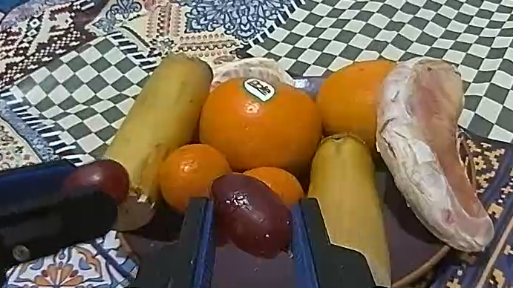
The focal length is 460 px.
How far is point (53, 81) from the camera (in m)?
0.357
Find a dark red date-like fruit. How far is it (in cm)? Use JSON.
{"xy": [250, 214], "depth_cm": 11.4}
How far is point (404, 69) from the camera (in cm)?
21.4
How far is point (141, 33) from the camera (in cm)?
39.7
